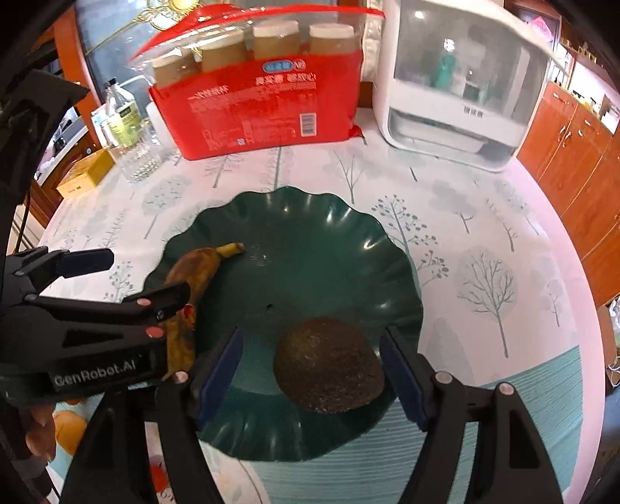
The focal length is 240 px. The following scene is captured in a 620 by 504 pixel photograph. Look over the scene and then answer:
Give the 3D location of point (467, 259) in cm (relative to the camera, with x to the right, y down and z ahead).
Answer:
(16.8, -0.7, 21.4)

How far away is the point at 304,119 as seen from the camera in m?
0.280

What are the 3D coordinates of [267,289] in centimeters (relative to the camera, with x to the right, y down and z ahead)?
(-3.7, 1.9, 19.8)

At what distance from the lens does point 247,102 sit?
0.242m

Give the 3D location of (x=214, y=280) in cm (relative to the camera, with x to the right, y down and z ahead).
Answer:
(-8.8, 1.3, 20.5)

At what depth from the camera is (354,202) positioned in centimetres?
25.7

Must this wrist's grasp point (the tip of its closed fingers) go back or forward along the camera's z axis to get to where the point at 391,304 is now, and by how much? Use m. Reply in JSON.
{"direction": "forward", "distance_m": 0.044}

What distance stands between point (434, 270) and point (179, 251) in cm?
24.9

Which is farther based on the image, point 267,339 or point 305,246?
point 305,246

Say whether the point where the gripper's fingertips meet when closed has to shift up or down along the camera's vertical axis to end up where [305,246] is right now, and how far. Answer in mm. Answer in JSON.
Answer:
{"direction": "up", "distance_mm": 55}

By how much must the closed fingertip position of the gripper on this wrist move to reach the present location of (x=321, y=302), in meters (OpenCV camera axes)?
(0.007, -0.008, 0.060)

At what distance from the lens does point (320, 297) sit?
0.191m

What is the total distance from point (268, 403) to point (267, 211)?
175 millimetres

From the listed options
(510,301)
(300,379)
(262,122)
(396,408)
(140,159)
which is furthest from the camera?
(140,159)

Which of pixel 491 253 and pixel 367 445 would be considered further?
pixel 491 253

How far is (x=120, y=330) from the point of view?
0.068 meters

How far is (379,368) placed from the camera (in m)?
0.124

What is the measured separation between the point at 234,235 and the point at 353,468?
233 millimetres

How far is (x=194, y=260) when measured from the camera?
18.6 centimetres

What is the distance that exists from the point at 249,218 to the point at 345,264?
0.346 feet

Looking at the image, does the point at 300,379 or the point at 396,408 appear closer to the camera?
the point at 300,379

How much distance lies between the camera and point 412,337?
156 mm

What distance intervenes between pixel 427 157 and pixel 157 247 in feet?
1.306

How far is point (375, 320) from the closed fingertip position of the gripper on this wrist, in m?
0.065

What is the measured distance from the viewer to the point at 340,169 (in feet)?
0.943

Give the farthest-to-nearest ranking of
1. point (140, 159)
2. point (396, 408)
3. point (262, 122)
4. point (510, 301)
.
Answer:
point (140, 159), point (262, 122), point (510, 301), point (396, 408)

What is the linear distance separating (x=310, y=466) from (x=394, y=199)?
0.921 feet
